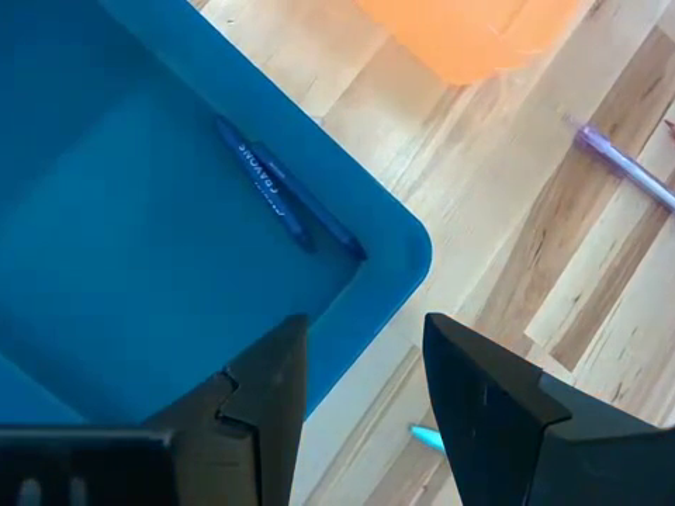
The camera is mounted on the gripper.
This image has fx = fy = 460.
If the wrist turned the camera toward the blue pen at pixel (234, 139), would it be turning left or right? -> left
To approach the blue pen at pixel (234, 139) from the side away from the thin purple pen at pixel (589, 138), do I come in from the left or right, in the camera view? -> left
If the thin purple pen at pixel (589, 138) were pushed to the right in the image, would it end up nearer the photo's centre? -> no
